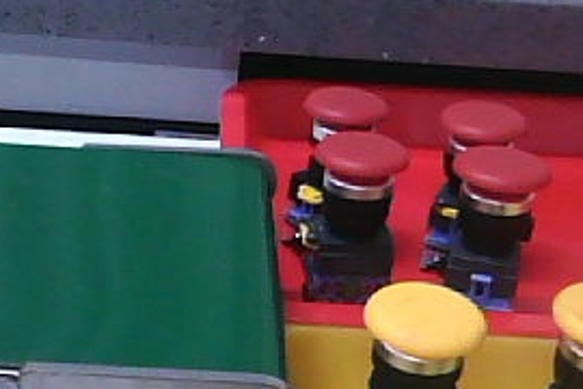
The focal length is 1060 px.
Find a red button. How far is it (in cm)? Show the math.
Location: (363, 158)
Endpoints: (318, 158), (407, 158)
Apparent span = 407 - 318 = 89 px
Physical span ≈ 3.5 cm
Distance from the camera = focal length · physical span / apparent span = 1060 · 3.5 / 89 = 41.7 cm
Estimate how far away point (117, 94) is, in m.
0.61
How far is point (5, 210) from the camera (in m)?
0.38
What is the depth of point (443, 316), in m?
0.33
